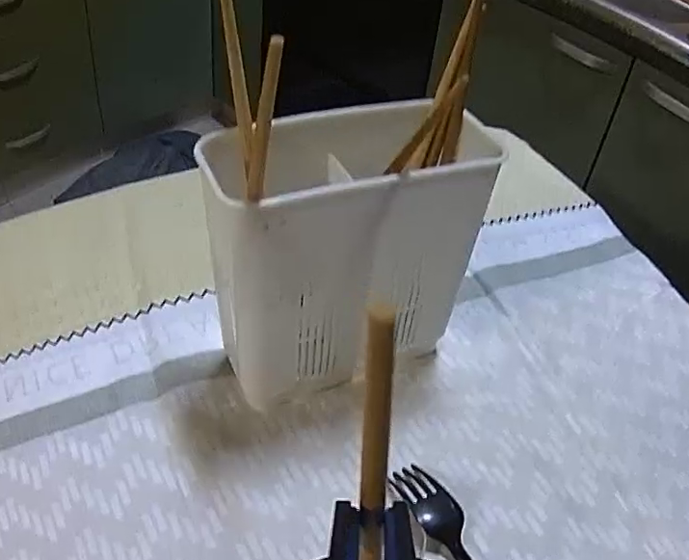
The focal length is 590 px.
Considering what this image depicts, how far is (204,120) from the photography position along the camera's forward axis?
1.948m

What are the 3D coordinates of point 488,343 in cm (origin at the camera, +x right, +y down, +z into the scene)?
(9.8, 4.2, 39.6)

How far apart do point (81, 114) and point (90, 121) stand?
0.046 m

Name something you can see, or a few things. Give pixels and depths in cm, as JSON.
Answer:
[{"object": "black fork", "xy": [433, 514], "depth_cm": 29.3}, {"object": "light chopstick", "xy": [375, 437], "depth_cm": 12.2}, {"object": "white holder", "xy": [346, 263], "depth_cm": 28.0}, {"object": "pale patterned cloth", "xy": [616, 417], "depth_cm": 35.8}]

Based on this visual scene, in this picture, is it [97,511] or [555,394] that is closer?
[97,511]

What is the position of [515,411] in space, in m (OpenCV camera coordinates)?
(0.108, 0.081, 0.357)

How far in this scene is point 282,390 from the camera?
0.336 m

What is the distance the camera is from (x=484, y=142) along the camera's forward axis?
11.57 inches

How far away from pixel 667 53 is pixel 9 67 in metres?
1.517

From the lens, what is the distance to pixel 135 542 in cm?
27.7

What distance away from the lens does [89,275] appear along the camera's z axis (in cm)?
41.7

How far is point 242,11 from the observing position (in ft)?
5.121

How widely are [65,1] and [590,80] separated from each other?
4.281 ft

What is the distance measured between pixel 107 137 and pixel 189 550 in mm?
1703

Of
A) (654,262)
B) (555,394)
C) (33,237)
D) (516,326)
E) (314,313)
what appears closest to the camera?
(314,313)

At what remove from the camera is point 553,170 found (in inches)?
22.53

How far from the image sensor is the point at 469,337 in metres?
0.398

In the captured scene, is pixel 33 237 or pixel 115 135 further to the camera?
pixel 115 135
